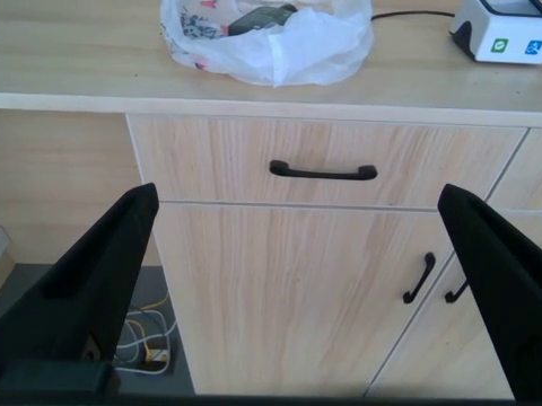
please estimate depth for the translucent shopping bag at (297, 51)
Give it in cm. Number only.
37
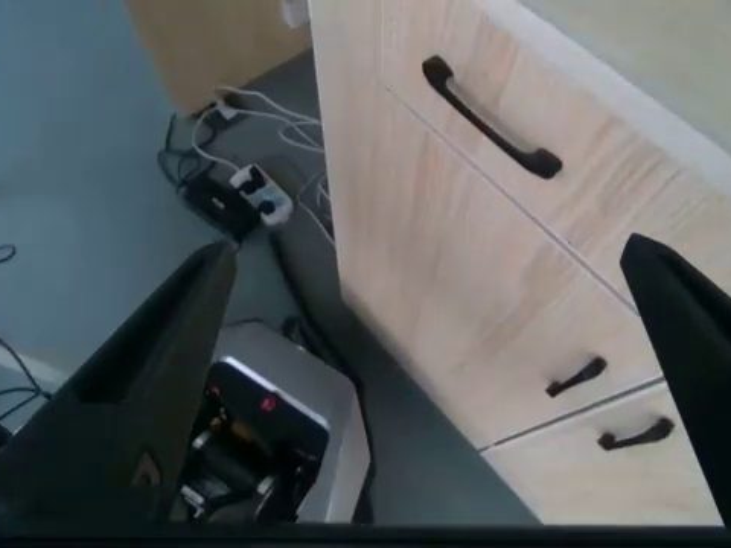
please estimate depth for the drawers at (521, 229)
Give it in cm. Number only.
40
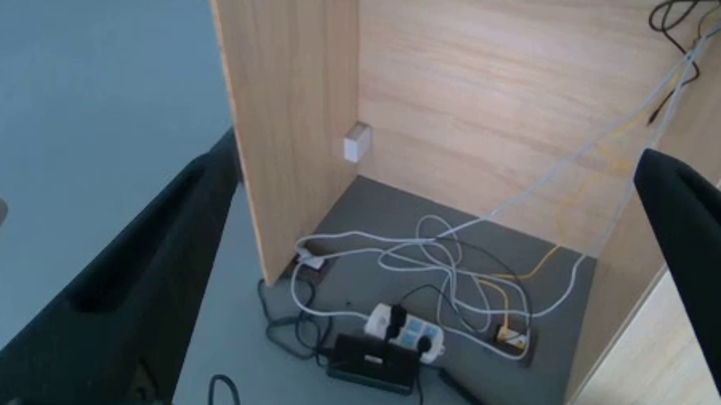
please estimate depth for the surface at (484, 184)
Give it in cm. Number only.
141
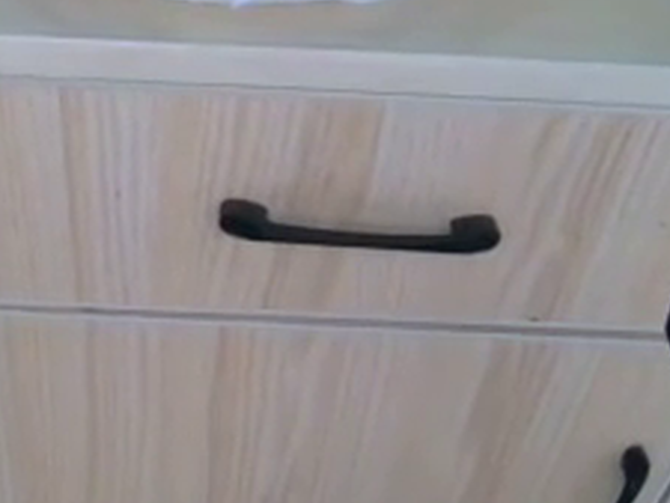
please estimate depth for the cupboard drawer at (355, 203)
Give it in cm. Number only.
47
